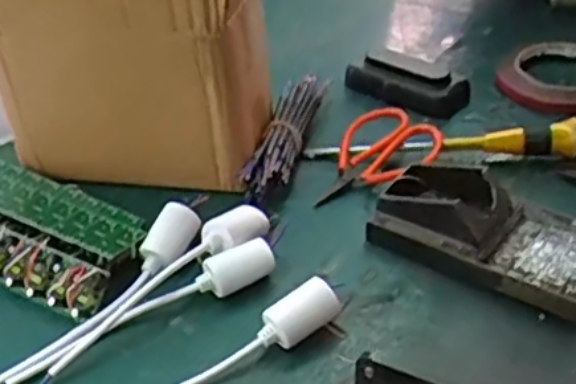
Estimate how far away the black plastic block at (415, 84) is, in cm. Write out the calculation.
Endpoints: (348, 65), (469, 101)
Real size ≈ 11.1 cm
Size in pixels = √((469 − 348)² + (101 − 65)²) = 126 px
Focal length ≈ 780 px
Distance = focal length × real size / size in pixels = 780 × 11.1 / 126 = 68.7 cm
